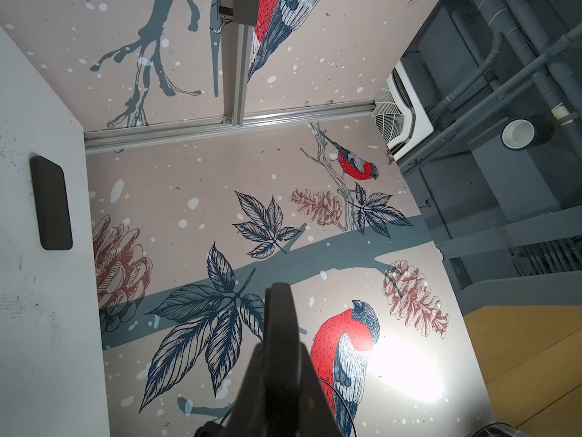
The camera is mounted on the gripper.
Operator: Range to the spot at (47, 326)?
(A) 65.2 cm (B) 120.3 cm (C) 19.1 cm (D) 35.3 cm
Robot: (D) 35.3 cm
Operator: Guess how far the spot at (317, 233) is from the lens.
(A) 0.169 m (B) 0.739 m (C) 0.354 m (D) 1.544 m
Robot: (B) 0.739 m
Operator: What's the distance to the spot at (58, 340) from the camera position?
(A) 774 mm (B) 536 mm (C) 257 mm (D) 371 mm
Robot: (D) 371 mm
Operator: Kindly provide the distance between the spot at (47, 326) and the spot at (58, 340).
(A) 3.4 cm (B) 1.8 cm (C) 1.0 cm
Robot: (A) 3.4 cm
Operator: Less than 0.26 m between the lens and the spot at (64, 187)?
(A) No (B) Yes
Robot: (A) No
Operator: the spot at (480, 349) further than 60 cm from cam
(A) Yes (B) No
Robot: (A) Yes
